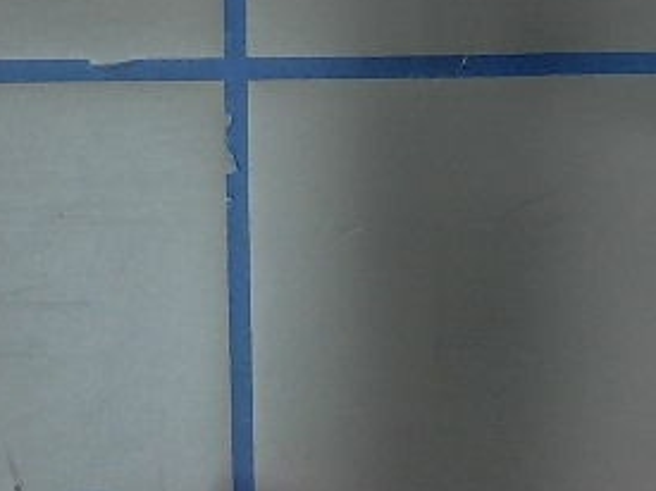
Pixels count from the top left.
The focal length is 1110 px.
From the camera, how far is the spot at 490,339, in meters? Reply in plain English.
The z-distance from the camera to the spot at 490,339 is 0.508m.

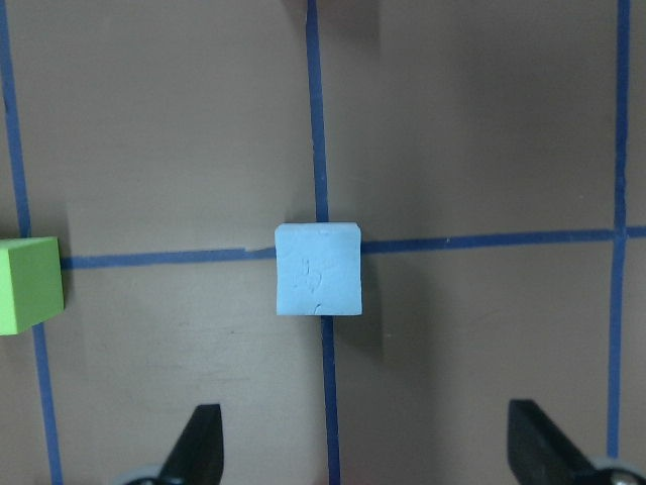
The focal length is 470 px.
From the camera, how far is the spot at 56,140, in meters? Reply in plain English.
The z-distance from the camera to the spot at 56,140 is 0.368m.

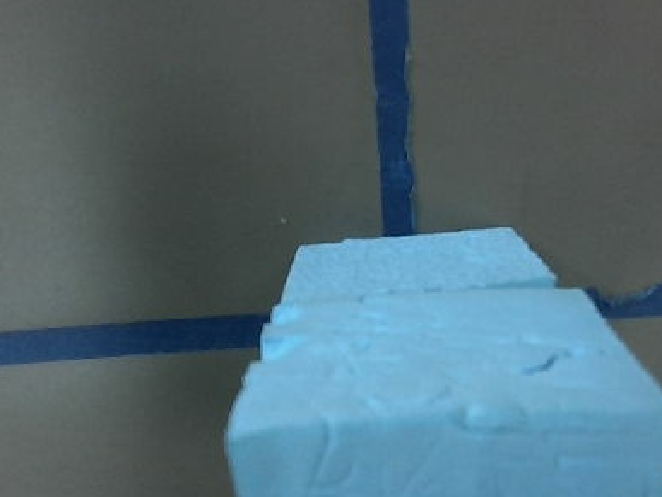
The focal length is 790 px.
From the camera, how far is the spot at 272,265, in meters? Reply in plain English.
The z-distance from the camera to the spot at 272,265 is 0.224m.

